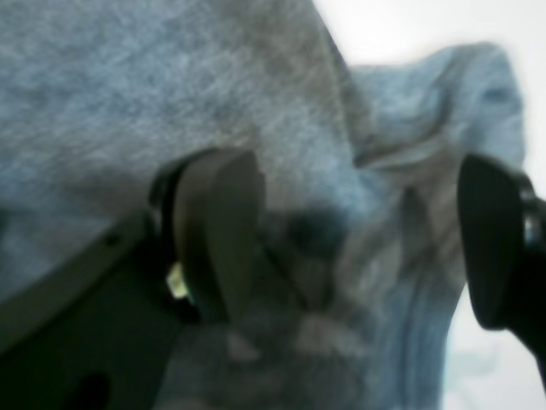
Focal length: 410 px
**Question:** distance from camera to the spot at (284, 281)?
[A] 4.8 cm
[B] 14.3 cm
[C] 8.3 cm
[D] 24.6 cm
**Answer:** B

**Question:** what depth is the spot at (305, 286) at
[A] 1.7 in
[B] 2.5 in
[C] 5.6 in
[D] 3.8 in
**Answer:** C

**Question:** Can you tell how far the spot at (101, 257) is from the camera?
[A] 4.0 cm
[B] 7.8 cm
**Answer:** B

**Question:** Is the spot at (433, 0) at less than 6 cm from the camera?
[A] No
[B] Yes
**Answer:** A

